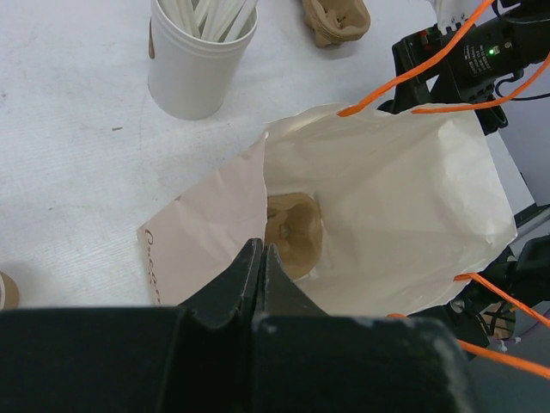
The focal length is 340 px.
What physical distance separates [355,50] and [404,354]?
0.67 meters

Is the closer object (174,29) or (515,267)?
(174,29)

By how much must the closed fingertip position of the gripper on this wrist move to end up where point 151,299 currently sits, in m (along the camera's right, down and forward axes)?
(-0.134, 0.085, 0.237)

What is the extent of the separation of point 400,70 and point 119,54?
35.8 cm

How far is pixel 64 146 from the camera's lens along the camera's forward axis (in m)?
0.39

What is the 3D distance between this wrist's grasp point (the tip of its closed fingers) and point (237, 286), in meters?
0.06

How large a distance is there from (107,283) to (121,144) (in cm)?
16.8

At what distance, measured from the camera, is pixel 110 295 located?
1.223 ft

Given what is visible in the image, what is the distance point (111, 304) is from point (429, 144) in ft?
1.19

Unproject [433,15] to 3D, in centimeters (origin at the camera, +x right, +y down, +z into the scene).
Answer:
(34.6, -41.9, 72.0)

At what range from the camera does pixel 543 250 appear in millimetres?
464

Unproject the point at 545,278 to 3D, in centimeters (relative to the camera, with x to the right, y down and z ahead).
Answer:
(36.4, 9.1, 44.7)

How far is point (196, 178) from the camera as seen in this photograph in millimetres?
443

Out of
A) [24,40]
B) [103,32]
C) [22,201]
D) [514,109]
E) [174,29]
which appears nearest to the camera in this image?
[174,29]

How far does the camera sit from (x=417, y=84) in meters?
0.36

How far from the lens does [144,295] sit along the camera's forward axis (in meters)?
0.39

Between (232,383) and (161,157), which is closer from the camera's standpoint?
(232,383)

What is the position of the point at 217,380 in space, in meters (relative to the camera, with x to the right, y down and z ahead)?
(-0.009, 0.028, 0.056)

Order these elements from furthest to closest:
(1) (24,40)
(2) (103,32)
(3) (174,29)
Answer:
(2) (103,32)
(1) (24,40)
(3) (174,29)

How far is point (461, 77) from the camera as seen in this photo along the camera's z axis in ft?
1.16

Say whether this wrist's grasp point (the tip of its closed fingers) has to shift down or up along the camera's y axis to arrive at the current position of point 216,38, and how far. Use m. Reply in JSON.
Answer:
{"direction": "up", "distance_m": 0.204}

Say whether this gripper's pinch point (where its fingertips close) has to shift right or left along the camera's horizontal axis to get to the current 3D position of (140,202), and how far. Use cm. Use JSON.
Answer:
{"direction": "left", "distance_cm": 15.6}

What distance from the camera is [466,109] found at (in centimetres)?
28.8

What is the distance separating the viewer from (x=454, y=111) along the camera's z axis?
0.945 ft

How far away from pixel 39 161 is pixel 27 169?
0.01m

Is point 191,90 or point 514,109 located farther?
point 514,109

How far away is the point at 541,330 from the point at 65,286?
0.75m
